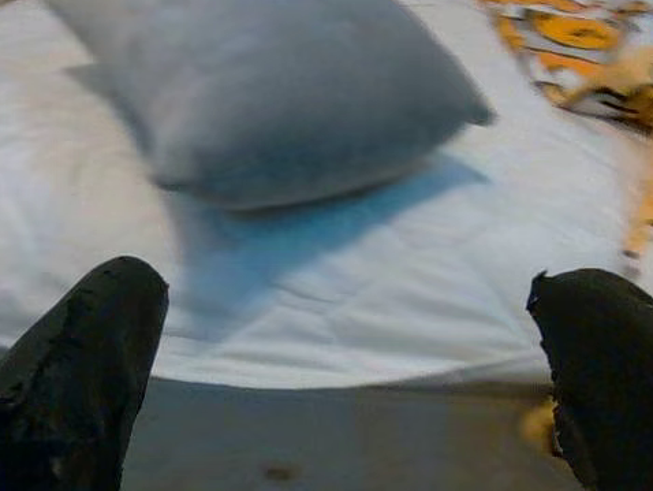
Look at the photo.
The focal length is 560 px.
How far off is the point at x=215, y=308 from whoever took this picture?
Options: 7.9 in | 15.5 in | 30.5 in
15.5 in
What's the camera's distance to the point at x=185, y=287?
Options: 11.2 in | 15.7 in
15.7 in
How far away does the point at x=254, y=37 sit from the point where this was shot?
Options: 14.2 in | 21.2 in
14.2 in
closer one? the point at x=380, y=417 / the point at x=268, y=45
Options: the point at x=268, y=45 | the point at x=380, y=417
the point at x=268, y=45
